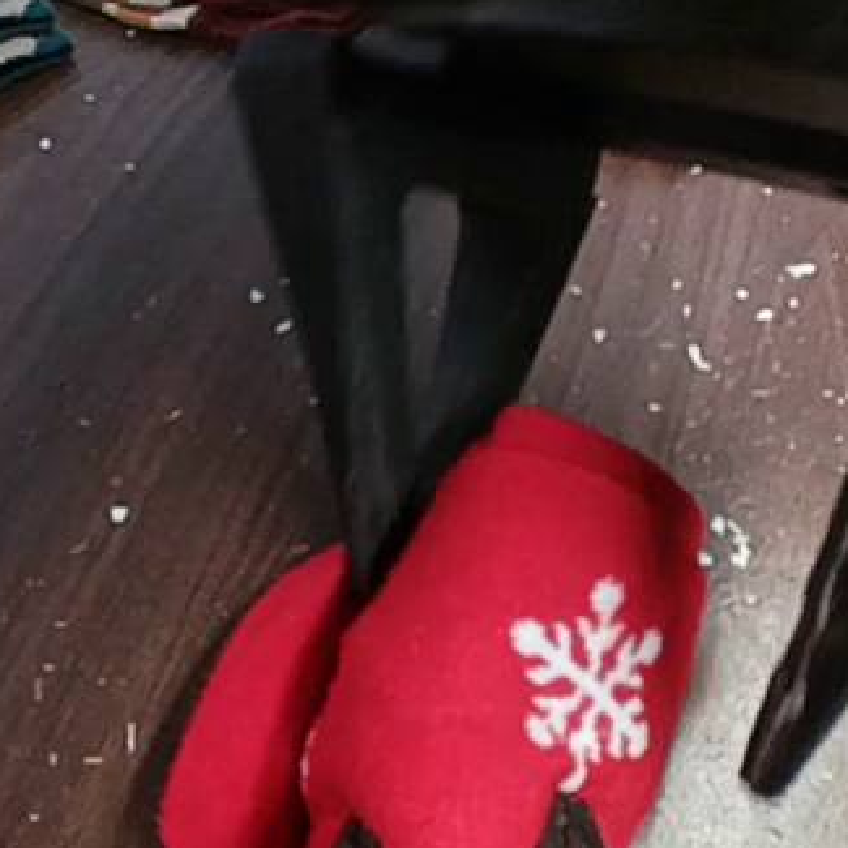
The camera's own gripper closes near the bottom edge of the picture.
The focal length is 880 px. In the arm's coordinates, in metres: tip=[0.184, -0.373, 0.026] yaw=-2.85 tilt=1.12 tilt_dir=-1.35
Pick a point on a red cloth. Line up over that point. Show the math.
Red cloth: at (554, 546)
Spot straight below the gripper: (467, 839)
Offset right in the image ~ 0.008 m
Offset up in the image ~ 0.030 m
Image right, in the arm's axes = (cos(yaw), sin(yaw)) = (cos(-2.85), sin(-2.85)) = (-0.958, -0.287)
Image up, in the arm's axes = (-sin(yaw), cos(yaw)) = (0.287, -0.958)
Move = offset right * image right + offset up * image up = 0.008 * (-0.958, -0.287) + 0.030 * (0.287, -0.958) = (0.001, -0.031) m
Goal = tip + move = (0.184, -0.373) + (0.001, -0.031) = (0.185, -0.404) m
Length of the move = sqrt(0.001**2 + (-0.031)**2) = 0.031 m
Lined up to begin with (within 0.02 m)? 0.031 >= 0.02, so no
